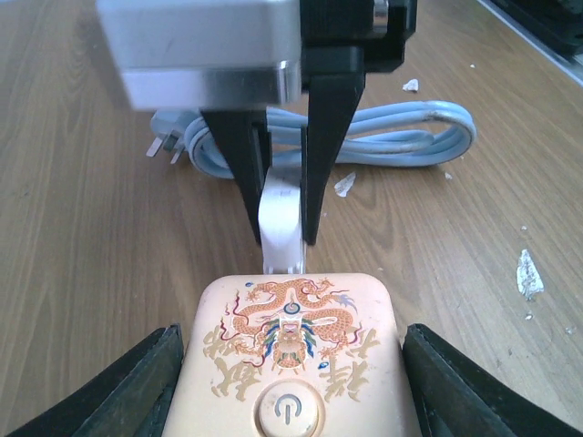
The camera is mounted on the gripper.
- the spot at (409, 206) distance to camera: 22.6 cm
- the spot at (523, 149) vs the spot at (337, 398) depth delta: 17.3 cm
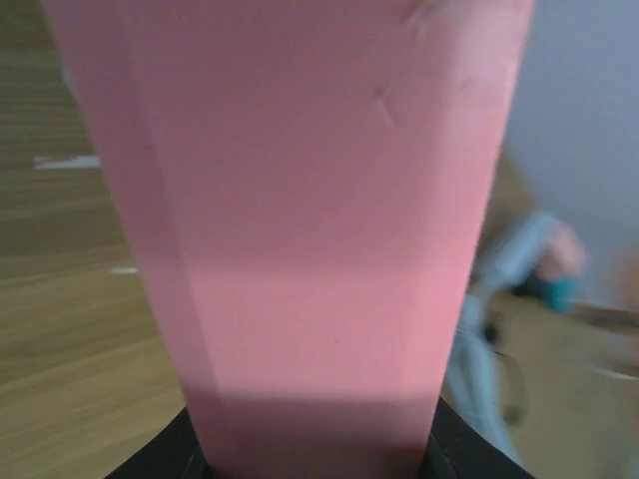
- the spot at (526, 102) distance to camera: 68.4 cm
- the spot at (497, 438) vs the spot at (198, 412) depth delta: 29.0 cm
